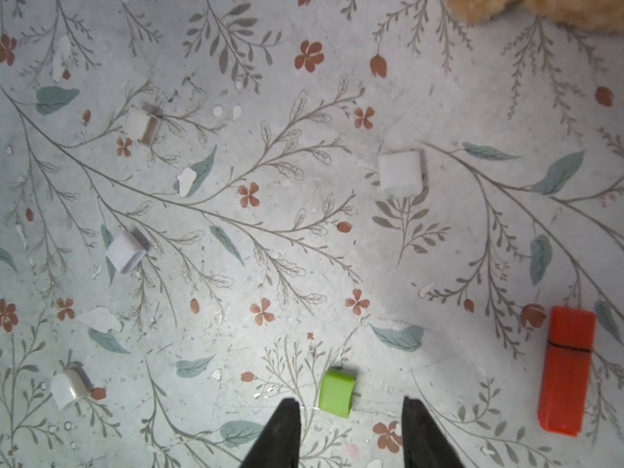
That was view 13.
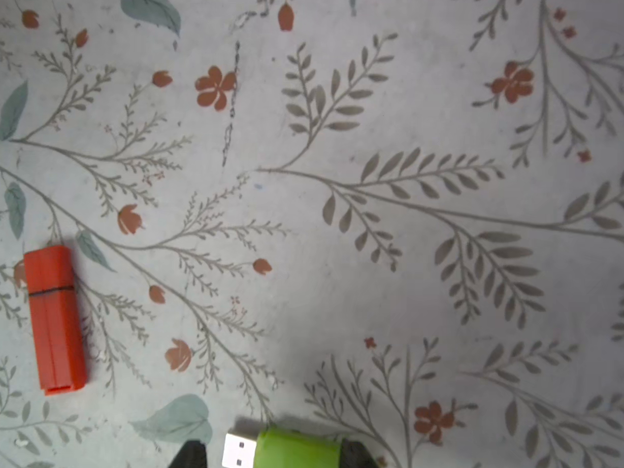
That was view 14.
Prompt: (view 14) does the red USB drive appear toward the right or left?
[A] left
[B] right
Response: [A]

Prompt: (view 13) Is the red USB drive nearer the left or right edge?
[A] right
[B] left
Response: [A]

